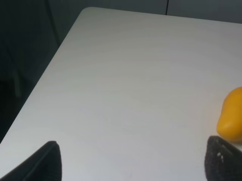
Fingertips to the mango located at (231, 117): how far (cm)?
About 26.4cm.

